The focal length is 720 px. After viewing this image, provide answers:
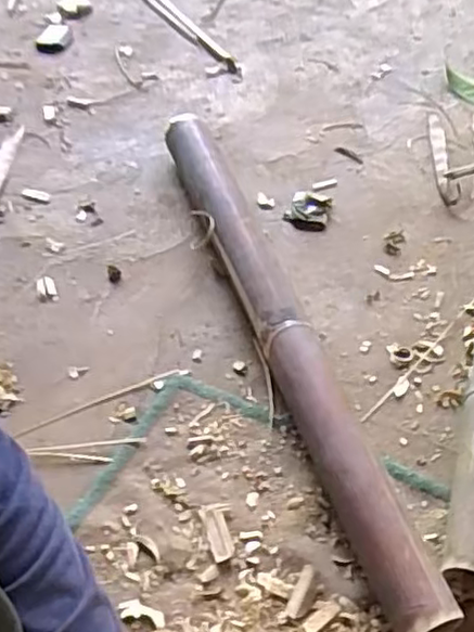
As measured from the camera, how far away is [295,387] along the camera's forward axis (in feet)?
2.114

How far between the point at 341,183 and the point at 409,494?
419mm

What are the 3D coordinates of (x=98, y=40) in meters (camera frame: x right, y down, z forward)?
(-0.190, -0.383, 1.089)

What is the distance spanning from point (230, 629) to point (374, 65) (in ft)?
2.562

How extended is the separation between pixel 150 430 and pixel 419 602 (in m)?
0.295

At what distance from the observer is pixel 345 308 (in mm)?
754

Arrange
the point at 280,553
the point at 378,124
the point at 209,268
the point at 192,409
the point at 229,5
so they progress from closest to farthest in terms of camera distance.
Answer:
the point at 280,553 → the point at 192,409 → the point at 209,268 → the point at 378,124 → the point at 229,5

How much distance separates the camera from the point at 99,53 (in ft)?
3.504

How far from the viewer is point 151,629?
0.559 metres

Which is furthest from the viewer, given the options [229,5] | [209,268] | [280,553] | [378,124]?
[229,5]

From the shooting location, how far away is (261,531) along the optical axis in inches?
23.57

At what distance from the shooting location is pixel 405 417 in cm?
66.6

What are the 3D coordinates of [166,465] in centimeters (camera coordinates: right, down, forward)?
(-6.2, 13.9, 65.0)

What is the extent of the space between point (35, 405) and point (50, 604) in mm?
386

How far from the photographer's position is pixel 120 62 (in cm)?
105.0

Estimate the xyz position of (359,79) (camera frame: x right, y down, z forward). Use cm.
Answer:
(17.2, -31.7, 100.1)

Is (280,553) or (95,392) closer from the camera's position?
(280,553)

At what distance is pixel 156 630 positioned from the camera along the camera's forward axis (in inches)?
21.83

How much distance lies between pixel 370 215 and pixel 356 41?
0.347m

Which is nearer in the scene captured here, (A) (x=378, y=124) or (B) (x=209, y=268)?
(B) (x=209, y=268)

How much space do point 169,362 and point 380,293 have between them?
234mm

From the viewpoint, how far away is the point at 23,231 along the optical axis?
0.862 meters

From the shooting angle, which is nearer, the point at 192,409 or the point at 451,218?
the point at 192,409
